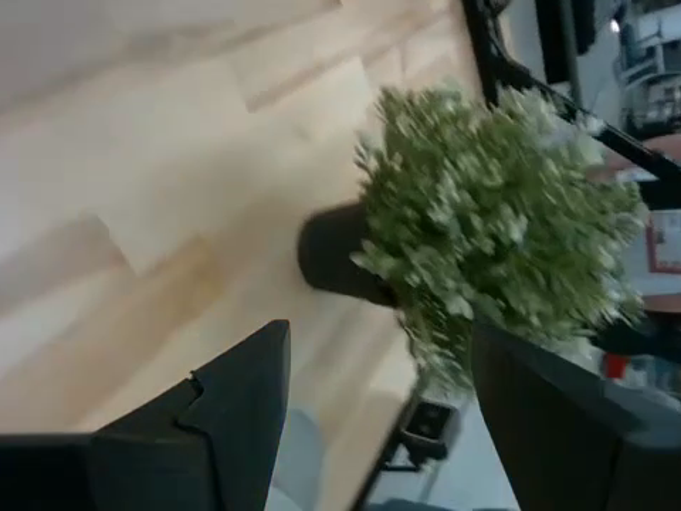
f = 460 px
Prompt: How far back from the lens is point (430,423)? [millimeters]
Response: Maybe 459 millimeters.

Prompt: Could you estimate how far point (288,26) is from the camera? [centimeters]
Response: Roughly 35.5 centimeters from the viewpoint.

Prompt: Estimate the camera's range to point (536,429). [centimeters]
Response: I'd say 7.7 centimeters.

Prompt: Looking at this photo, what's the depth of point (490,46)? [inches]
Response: Estimated at 24.6 inches.

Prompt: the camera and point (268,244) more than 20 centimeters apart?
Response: Yep

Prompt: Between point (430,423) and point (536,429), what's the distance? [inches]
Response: roughly 16.1 inches

